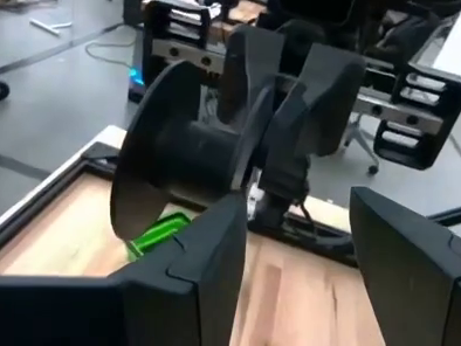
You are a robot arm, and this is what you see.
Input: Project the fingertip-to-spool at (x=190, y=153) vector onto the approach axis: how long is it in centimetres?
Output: About 2.7 cm
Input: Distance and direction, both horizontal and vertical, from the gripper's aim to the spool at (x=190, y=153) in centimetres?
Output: 3.5 cm to the left, 0.5 cm up
